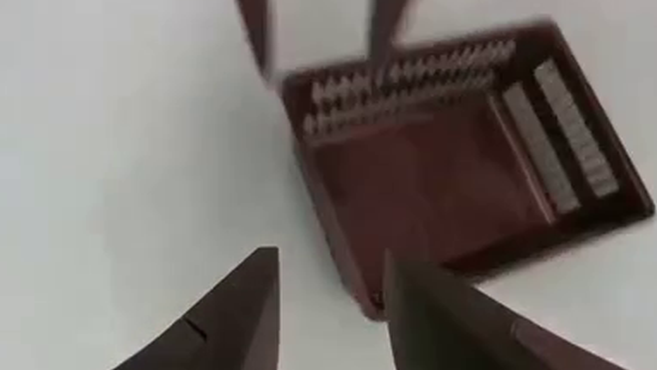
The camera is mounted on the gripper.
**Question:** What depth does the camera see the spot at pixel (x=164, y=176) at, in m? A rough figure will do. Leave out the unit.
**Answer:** 0.27

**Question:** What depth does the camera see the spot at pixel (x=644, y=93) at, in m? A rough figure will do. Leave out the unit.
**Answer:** 0.35

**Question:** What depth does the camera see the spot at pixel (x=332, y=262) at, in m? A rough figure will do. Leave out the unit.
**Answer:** 0.27

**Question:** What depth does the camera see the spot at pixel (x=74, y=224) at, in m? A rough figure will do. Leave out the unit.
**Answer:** 0.25

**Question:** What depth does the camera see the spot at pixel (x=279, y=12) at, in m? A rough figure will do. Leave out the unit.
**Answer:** 0.31

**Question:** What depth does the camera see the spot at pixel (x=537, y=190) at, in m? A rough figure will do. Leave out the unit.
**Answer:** 0.31

